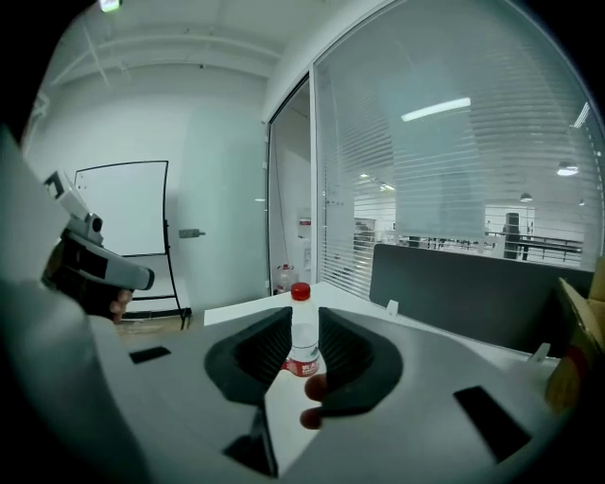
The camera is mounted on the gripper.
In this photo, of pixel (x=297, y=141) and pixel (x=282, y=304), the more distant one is pixel (x=297, y=141).
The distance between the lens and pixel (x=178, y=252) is 1.08 m.
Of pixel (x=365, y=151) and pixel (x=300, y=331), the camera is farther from pixel (x=365, y=151).
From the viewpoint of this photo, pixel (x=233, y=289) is 1.37 m away.
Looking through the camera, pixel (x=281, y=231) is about 1.98 m away.
